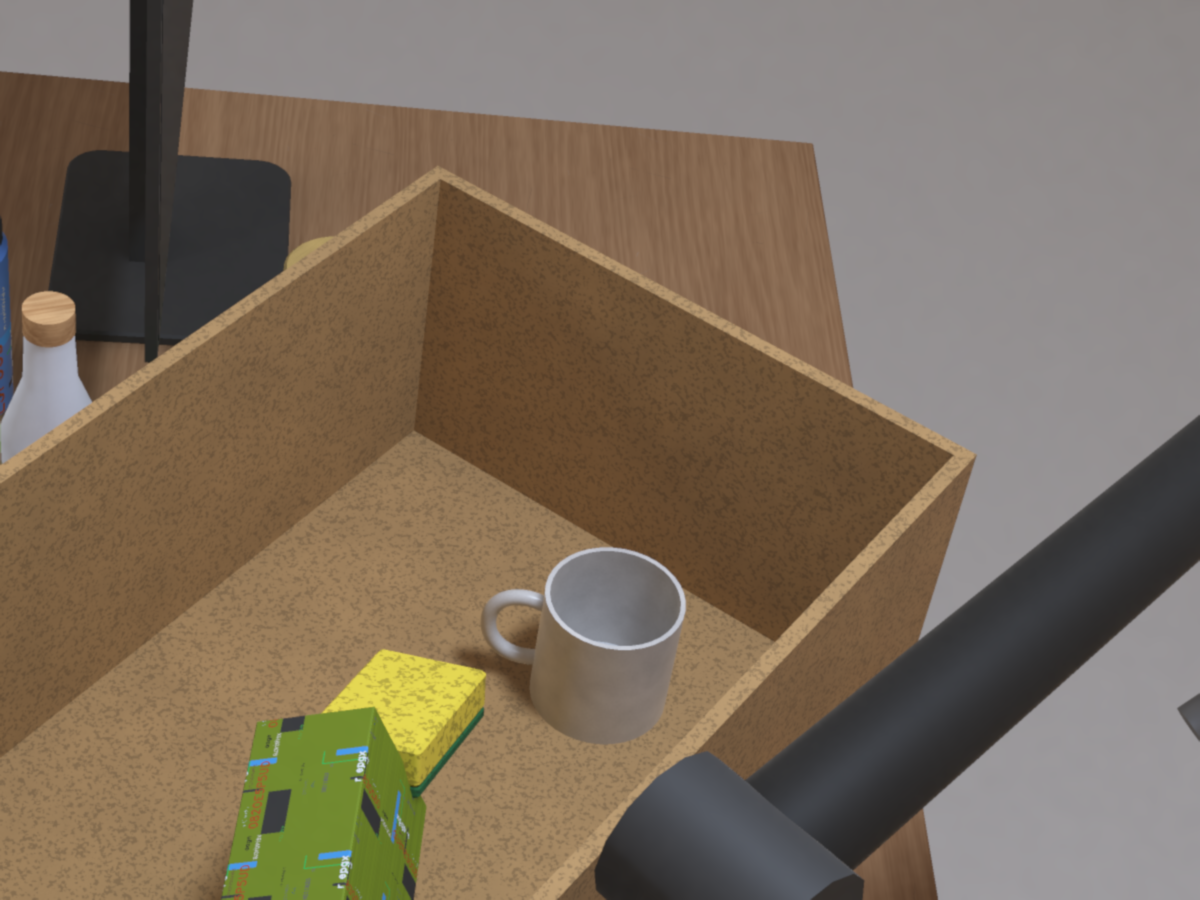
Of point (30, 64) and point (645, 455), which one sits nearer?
point (645, 455)

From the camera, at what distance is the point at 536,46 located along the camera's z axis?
12.510ft

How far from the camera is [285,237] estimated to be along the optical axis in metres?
1.85

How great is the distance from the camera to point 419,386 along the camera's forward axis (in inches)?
66.54

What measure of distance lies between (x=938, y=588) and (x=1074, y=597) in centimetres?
199.7

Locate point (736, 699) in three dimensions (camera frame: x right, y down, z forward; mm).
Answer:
(71, 129, 1273)

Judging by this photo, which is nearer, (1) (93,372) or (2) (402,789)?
(2) (402,789)

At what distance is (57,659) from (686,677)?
39.6cm

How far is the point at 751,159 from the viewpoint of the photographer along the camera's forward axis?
79.50 inches

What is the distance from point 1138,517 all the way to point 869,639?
354mm

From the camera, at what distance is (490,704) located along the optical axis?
5.050ft

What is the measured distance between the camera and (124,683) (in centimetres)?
151.3

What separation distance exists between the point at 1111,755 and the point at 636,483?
4.653 ft

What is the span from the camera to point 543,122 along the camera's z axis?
2020 mm

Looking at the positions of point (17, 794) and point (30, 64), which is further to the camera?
point (30, 64)

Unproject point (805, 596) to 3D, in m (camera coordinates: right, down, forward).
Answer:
(0.131, 0.094, 1.573)

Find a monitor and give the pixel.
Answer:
(208, 210)

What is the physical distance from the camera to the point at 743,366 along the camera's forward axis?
59.11 inches
